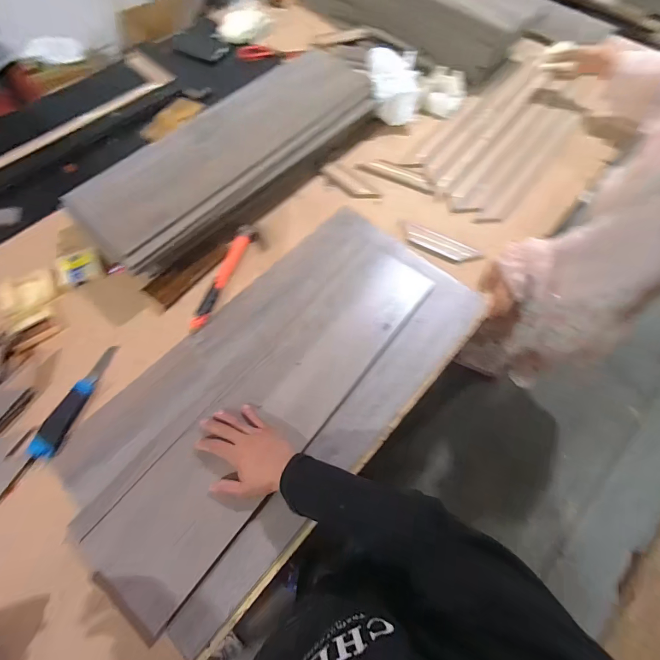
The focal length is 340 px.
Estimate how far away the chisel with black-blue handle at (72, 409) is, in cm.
57.0
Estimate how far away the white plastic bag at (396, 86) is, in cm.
85.7
